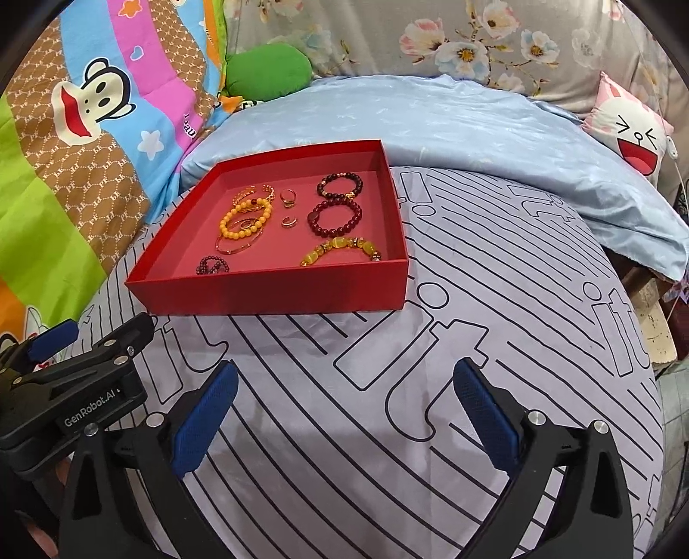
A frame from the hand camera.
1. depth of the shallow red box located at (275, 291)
18.0cm.
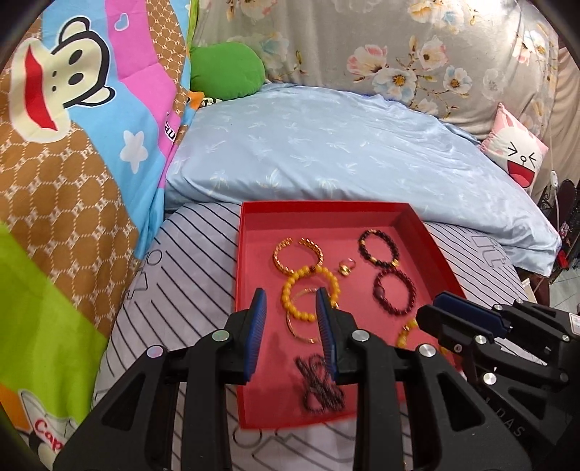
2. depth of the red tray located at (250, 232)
29.5cm.
